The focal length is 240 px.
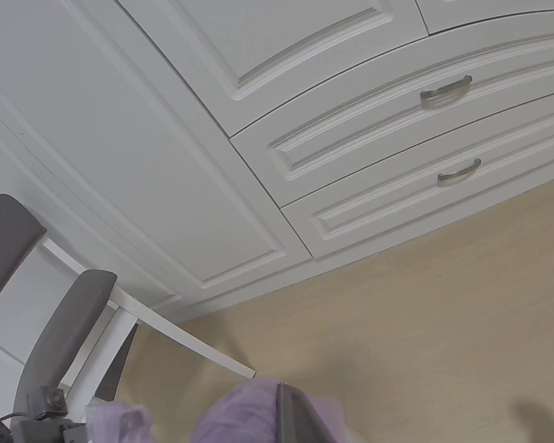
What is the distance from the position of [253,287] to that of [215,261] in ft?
0.513

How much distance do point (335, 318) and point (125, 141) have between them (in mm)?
616

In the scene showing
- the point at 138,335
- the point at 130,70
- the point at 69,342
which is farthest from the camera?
the point at 138,335

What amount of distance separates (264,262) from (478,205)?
1.935ft

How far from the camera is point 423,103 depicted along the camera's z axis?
15.51 inches

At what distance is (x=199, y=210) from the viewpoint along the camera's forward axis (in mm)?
544

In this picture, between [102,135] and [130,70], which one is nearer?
[130,70]

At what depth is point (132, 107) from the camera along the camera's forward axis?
0.400 metres

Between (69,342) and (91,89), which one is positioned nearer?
(69,342)

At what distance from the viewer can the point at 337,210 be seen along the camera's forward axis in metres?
0.544

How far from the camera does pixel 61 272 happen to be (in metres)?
0.672

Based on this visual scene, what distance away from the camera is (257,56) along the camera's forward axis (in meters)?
0.364

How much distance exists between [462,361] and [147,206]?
740 millimetres

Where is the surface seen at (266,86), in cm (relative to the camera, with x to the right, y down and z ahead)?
(-1.7, -22.9, 39.3)

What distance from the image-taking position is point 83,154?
1.454 ft

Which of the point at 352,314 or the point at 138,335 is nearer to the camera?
the point at 352,314

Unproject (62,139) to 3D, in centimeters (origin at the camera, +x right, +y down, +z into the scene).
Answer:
(-46.2, -20.1, 41.6)

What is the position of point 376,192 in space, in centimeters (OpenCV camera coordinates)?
(21.7, -6.6, 51.4)

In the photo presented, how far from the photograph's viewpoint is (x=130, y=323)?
13.89 inches

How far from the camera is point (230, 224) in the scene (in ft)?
1.860

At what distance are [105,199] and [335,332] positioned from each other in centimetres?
64.3

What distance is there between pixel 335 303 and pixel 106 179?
0.631m

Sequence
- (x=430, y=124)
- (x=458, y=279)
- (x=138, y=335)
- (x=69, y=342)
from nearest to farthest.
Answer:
(x=69, y=342), (x=430, y=124), (x=458, y=279), (x=138, y=335)
